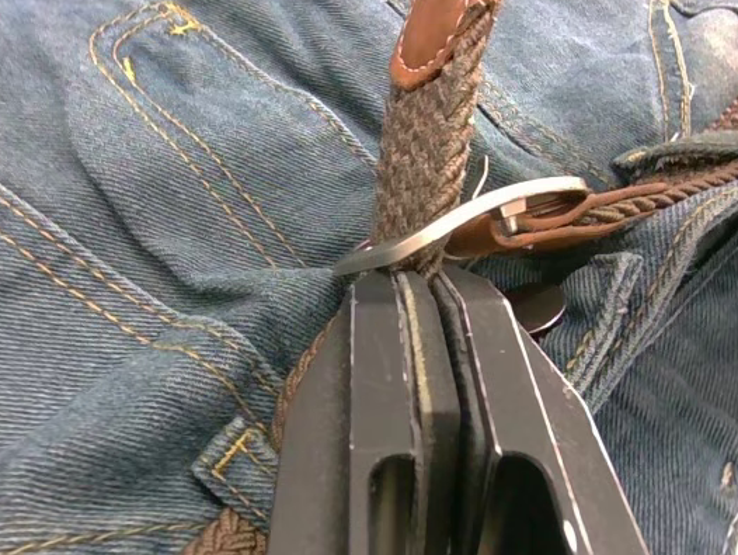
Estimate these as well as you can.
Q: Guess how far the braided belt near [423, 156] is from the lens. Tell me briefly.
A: Depth: 3.6 inches.
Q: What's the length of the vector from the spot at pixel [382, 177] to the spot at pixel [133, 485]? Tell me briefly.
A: Straight line: 2.6 inches.
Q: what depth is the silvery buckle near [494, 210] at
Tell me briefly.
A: Approximately 3.7 inches.
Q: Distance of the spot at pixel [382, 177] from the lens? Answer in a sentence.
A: The spot at pixel [382, 177] sits about 4.0 inches away.
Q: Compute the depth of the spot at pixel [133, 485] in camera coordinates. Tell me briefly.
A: About 3.4 inches from the camera.
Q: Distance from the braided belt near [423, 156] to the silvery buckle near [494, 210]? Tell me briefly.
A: Just about 0.6 inches.
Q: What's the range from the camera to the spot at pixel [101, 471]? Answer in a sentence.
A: I'd say 3.4 inches.
